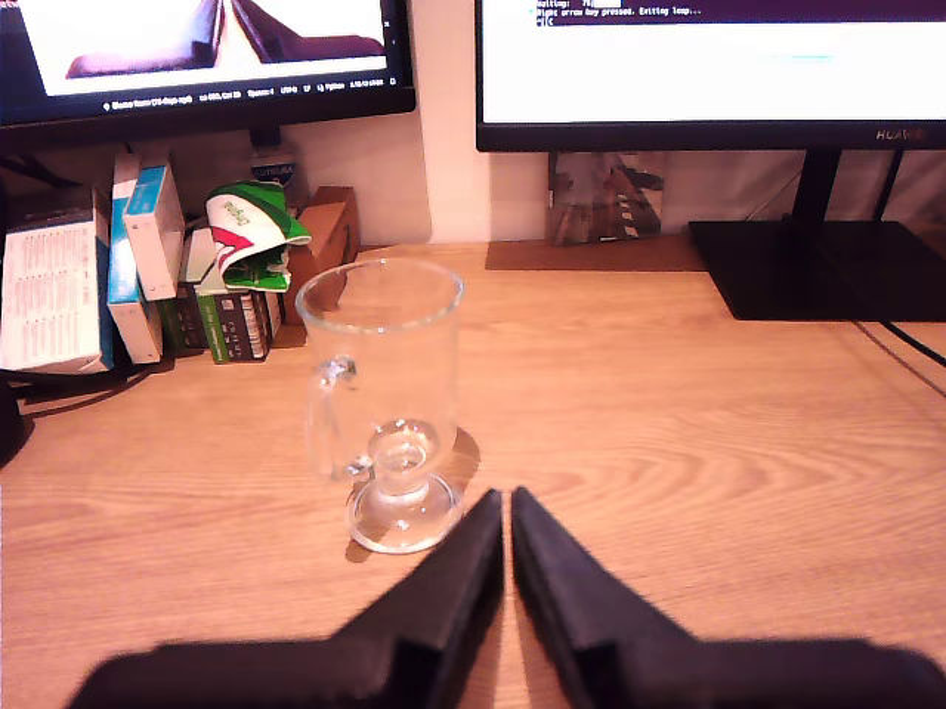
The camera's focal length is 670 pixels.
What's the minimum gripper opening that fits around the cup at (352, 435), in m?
0.057 meters, roughly.
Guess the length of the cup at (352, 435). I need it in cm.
It's about 12.3 centimeters long.
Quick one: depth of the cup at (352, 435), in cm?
It's about 25.1 centimeters away.
